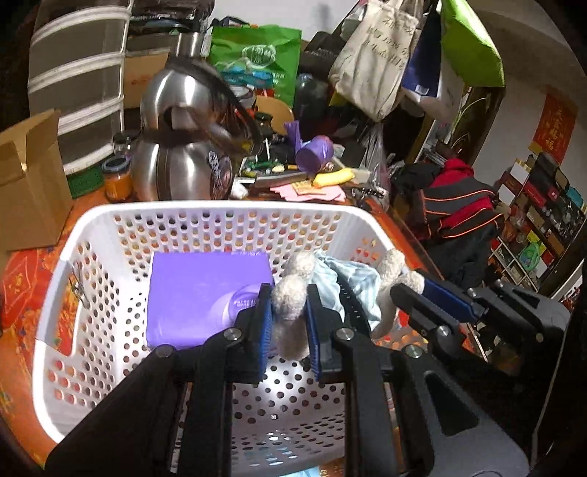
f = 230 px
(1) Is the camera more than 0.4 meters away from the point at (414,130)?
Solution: Yes
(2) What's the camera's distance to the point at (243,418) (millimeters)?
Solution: 157 millimeters
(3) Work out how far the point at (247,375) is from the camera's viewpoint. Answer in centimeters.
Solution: 6.5 centimeters
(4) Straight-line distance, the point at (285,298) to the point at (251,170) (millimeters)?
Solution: 365 millimeters
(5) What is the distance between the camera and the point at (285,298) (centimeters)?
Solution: 10.2 centimeters
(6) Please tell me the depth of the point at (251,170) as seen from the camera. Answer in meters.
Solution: 0.427 meters
